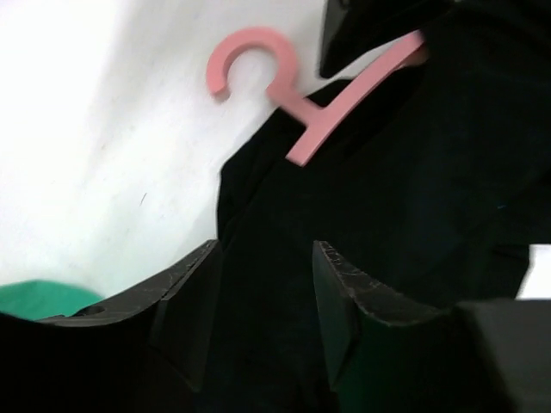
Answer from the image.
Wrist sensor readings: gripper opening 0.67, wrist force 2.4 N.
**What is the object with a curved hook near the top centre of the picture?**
It is a clothes hanger.

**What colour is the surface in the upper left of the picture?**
The surface there is white.

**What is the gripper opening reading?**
The gripper opening reading is 0.67.

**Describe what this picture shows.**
A pink clothes hanger lies with dark fabric on a white surface, with a black gripper's fingers reaching in from the bottom and part of something green at the left edge.

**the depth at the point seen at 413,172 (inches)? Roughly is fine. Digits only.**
9

